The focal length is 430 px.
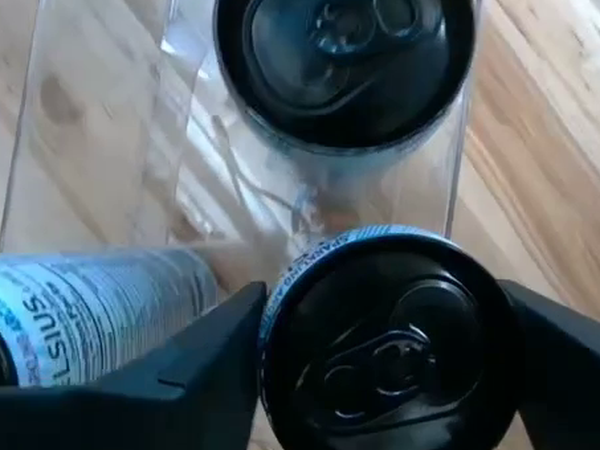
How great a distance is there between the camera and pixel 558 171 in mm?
237

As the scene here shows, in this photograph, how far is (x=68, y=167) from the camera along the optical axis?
0.258 m

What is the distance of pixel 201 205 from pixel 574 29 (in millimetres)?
243

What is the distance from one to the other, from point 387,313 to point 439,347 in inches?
0.50

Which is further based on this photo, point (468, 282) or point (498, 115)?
point (498, 115)

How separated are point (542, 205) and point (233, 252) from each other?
181 mm

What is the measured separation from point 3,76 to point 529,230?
316mm

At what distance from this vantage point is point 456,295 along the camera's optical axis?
0.085 metres

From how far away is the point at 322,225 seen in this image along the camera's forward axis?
24.7 cm

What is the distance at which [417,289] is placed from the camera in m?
0.086

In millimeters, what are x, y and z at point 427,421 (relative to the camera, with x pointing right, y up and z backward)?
(26, -40, -84)

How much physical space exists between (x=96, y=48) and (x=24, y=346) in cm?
21.5

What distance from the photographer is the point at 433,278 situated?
0.283 feet

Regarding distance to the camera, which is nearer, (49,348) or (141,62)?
(49,348)

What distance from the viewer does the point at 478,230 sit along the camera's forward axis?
24.0 cm

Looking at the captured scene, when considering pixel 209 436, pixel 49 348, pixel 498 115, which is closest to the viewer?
pixel 209 436

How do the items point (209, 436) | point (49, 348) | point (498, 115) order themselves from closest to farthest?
point (209, 436)
point (49, 348)
point (498, 115)

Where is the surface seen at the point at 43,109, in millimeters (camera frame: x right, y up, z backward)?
(-146, 66, -260)

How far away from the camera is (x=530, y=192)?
0.782 feet

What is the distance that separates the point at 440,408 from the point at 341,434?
0.068 ft

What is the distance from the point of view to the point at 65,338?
0.353 feet

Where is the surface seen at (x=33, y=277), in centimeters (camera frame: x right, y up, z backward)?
(-6.7, -1.3, -11.5)

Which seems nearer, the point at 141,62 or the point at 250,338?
the point at 250,338
